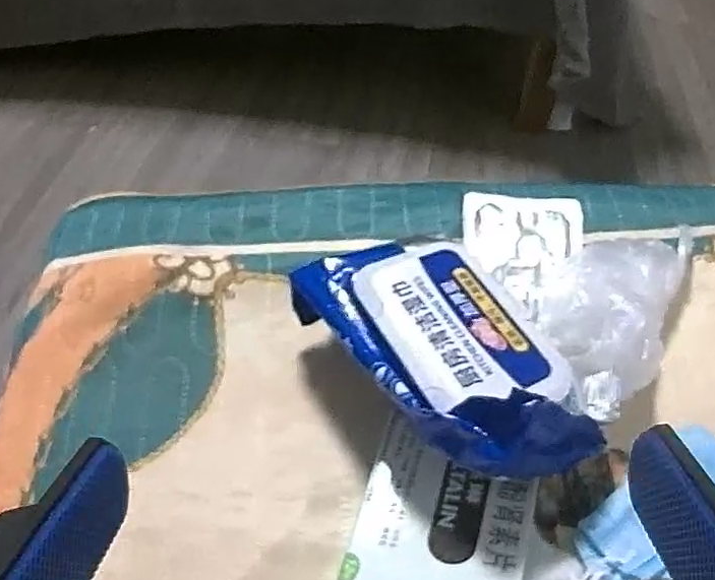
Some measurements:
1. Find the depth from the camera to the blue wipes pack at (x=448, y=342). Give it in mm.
253
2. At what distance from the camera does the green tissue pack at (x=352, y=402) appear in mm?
Green tissue pack not found
